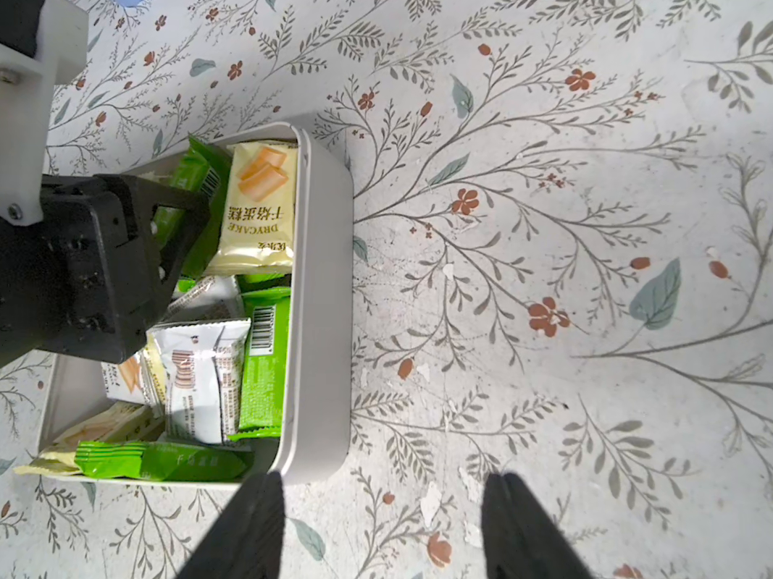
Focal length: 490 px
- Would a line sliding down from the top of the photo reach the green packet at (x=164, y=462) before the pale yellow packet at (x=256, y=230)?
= no
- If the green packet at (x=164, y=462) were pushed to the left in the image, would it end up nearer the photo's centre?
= no
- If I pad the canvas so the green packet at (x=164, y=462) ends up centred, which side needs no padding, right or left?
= right
